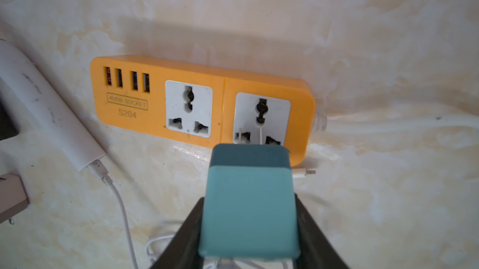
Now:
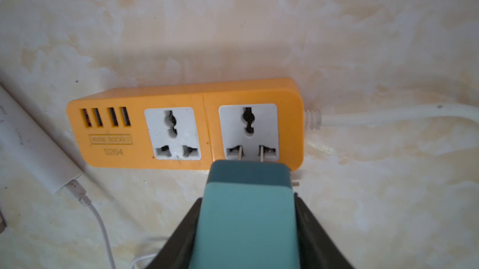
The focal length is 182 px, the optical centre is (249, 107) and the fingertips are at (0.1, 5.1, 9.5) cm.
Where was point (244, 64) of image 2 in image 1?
[267, 53]
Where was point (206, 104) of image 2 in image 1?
[225, 88]
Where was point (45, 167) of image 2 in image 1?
[73, 145]
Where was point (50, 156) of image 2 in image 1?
[77, 135]
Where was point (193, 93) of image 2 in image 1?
[215, 75]
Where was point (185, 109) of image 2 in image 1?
[205, 88]
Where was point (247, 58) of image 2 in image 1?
[271, 47]
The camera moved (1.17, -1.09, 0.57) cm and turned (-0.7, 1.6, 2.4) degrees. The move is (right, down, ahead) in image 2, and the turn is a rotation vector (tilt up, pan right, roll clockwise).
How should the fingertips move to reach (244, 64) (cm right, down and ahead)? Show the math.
Match in image 1: (267, 53)
Lens distortion: small
With the camera's turn undone = (267, 53) rotated by (0.7, -1.6, -2.4) degrees = (260, 50)
Parallax in x = 260 - 244 = 16 px
Pixels from centre = 260 - 249 = 11 px
Depth = (focal length * move right - pixels from centre * move ahead) / parallax = (182 * 1.17 - 11 * 0.57) / 16 = (212.94 - 6.27) / 16 = 206.67 / 16 = 12.9 cm
Right of the camera ~ -0.3 cm
Down from the camera ~ -2.8 cm
Offset = (right, down, depth) - fingertips = (-0.3, -2.8, 12.9) - (0.1, 5.1, 9.5) = (-0.4, -7.9, 3.4) cm
Between the fingers? no
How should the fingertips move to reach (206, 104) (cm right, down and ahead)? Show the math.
Match in image 1: (225, 88)
Lens distortion: small
With the camera's turn undone = (225, 88) rotated by (0.7, -1.6, -2.4) degrees = (219, 87)
Parallax in y = 87 - 104 = -17 px
Pixels from centre = 87 - 107 = -20 px
Depth = (focal length * move down - pixels from centre * move ahead) / parallax = (182 * (-1.09) - (-20) * 0.57) / (-17) = (-198.38 - (-11.4)) / (-17) = -186.98 / (-17) = 11.0 cm
Right of the camera = (x - centre x) * depth / focal length = (206 - 249) * 11.0 / 182 = -2.6 cm
Down from the camera = (y - centre y) * depth / focal length = (104 - 107) * 11.0 / 182 = -0.2 cm
Offset = (right, down, depth) - fingertips = (-2.6, -0.2, 11.0) - (0.1, 5.1, 9.5) = (-2.7, -5.3, 1.5) cm
Between the fingers? no
